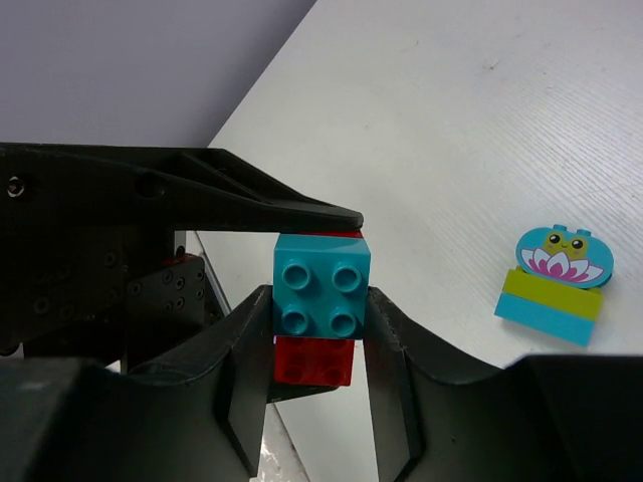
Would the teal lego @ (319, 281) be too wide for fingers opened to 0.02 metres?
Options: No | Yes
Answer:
Yes
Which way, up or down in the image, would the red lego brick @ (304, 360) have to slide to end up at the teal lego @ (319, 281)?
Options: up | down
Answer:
up
